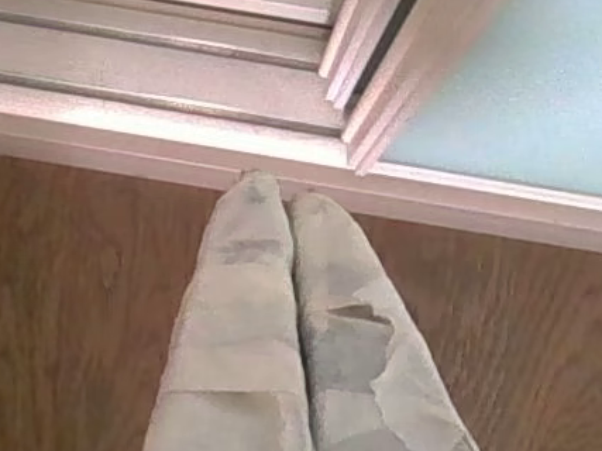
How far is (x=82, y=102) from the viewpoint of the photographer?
0.583m

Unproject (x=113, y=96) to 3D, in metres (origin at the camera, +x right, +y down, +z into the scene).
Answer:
(-0.126, -0.085, 0.586)

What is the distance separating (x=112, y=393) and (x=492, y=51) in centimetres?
36.2

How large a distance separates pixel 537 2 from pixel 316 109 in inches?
10.49

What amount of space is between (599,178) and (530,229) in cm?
12.2

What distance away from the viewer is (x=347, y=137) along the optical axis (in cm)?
58.5

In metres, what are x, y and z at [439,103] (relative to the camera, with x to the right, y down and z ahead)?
(0.068, -0.062, 0.472)

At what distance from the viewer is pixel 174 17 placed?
60.1 cm

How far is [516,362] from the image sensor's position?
680 millimetres

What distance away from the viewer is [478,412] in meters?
0.668

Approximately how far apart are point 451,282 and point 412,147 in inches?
6.74

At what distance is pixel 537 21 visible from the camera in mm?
368

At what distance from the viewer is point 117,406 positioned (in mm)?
616

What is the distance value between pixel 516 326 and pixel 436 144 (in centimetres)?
21.1

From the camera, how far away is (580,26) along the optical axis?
1.201 ft

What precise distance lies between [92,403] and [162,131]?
0.197 metres

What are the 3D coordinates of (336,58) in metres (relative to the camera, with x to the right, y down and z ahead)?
(0.019, -0.103, 0.567)

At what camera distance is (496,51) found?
1.306 feet
